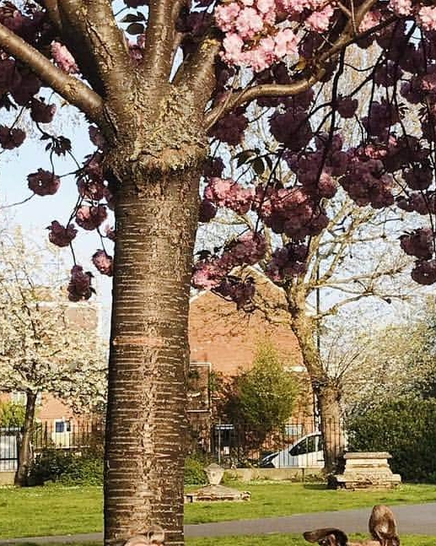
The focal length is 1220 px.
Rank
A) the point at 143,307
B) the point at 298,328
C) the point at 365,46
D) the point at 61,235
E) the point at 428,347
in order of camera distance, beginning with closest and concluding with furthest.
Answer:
1. the point at 143,307
2. the point at 365,46
3. the point at 61,235
4. the point at 298,328
5. the point at 428,347

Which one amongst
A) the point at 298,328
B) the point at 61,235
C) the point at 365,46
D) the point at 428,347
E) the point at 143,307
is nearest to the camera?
the point at 143,307

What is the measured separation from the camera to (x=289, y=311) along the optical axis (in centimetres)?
3281

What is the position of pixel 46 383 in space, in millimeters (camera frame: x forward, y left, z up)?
(40691, 5709, -3691)

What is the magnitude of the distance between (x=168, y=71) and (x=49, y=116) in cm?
244

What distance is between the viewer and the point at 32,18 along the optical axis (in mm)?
8123

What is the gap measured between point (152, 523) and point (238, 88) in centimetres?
314

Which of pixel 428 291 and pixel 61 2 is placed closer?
pixel 61 2

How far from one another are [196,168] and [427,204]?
3054mm

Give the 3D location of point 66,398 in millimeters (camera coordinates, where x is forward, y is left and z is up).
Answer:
(41692, 5195, -4304)

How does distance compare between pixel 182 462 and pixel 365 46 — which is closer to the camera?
pixel 182 462

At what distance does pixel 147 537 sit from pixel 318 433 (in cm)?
3541

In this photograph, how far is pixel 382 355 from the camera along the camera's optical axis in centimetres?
4322

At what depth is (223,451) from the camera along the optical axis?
3755 cm

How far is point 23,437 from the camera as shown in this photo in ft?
113

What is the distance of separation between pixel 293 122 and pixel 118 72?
282cm

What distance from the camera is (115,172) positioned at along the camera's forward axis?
20.9 feet

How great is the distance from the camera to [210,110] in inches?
269

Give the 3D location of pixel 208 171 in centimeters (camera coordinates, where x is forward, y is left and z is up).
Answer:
(929, 7, 76)

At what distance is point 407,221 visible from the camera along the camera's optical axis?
114 feet

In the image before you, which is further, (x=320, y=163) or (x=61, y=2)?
(x=320, y=163)

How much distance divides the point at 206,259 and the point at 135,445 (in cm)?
326

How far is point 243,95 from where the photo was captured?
663 cm
